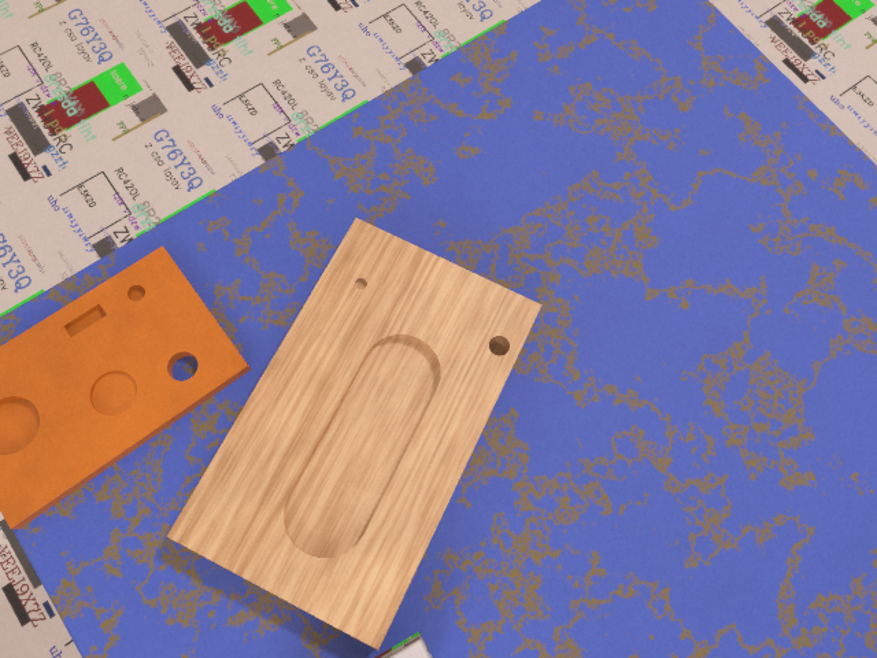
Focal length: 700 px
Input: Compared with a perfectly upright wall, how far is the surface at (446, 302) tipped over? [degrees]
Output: 90
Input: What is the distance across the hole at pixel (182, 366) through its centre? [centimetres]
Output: 1.8
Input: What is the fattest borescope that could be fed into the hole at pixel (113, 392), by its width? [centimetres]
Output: 2.7
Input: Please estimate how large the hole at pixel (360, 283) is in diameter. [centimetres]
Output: 0.8
